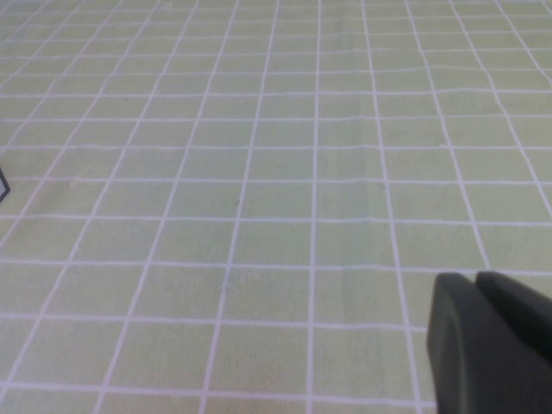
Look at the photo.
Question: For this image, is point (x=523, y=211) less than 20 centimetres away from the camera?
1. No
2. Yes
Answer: 1. No

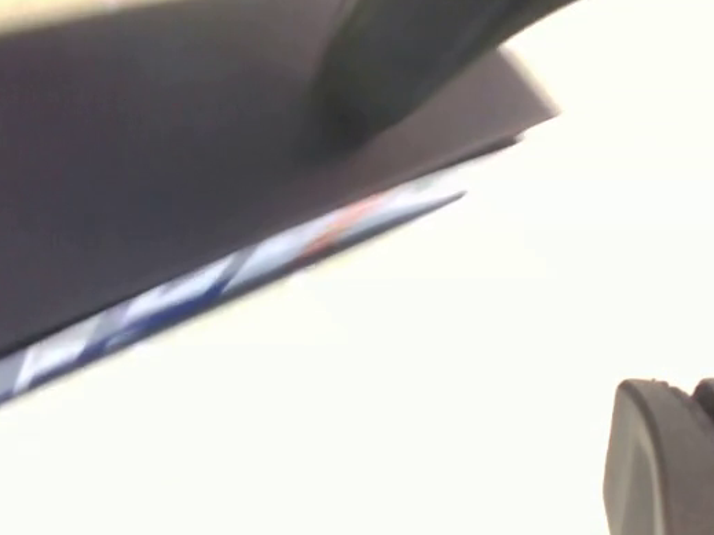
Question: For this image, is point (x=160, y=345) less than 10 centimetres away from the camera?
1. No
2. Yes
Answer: 1. No

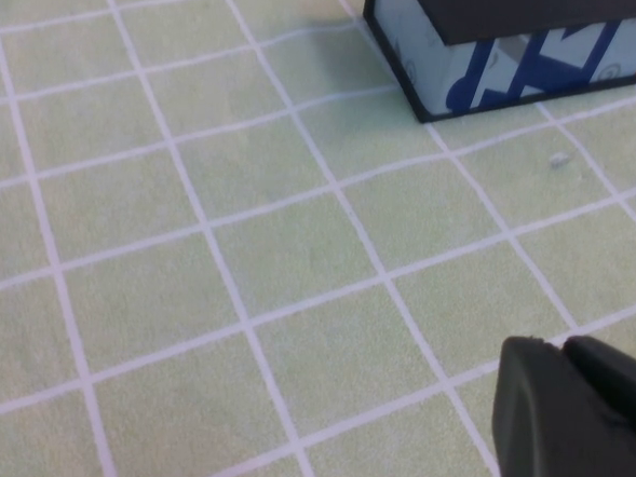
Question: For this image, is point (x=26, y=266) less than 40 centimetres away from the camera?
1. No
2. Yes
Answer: 2. Yes

